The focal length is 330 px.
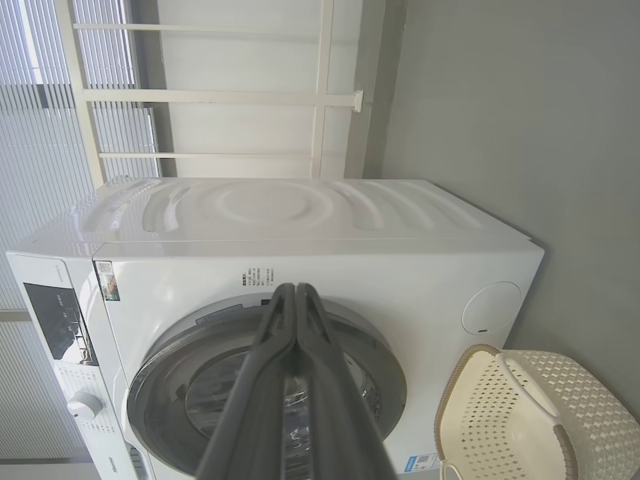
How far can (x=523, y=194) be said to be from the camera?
587mm

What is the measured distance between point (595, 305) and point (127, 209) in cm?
72.4

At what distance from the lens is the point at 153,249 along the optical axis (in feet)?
1.391

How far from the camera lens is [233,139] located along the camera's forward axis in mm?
1137

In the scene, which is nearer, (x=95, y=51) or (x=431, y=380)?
(x=431, y=380)

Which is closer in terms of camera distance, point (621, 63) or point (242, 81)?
point (621, 63)

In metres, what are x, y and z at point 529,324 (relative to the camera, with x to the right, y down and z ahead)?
(0.348, 0.142, 0.581)

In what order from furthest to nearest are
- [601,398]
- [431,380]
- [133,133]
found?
[133,133] → [431,380] → [601,398]

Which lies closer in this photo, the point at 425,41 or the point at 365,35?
the point at 425,41

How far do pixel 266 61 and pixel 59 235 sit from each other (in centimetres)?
87.2

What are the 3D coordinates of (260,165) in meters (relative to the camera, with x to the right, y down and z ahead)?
(-0.226, -0.278, 1.195)

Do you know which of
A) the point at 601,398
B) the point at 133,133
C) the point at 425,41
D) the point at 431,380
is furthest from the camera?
the point at 133,133

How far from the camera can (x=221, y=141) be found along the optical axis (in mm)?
1131

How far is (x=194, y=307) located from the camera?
1.477 feet

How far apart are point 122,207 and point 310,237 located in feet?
1.118

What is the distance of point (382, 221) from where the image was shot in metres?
0.563

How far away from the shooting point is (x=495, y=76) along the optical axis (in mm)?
635

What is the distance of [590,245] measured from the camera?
472mm

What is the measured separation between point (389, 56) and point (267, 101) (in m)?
0.400

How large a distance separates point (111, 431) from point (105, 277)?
1.122ft

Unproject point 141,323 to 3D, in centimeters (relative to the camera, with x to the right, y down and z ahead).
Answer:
(-25.9, 12.1, 44.6)

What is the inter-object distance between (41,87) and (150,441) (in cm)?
112.8

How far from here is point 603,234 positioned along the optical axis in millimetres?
455
